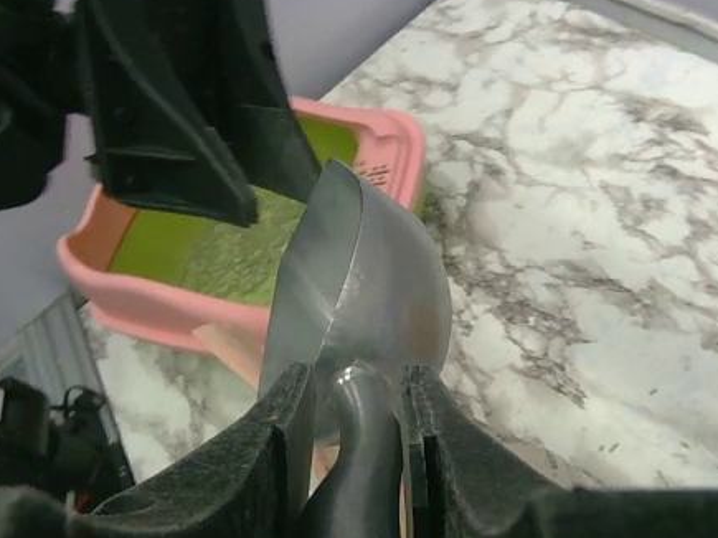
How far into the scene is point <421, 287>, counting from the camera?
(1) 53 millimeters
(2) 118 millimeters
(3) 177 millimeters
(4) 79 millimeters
(3) 177 millimeters
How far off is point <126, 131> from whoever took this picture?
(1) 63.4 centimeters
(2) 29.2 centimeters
(2) 29.2 centimeters
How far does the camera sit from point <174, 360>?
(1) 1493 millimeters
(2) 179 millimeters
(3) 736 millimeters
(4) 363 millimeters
(3) 736 millimeters
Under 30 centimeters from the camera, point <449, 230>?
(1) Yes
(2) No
(2) No
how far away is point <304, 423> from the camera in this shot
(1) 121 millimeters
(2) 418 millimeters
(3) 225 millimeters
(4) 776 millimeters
(1) 121 millimeters
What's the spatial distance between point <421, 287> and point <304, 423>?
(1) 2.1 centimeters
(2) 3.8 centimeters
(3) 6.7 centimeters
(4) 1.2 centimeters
(3) 6.7 centimeters
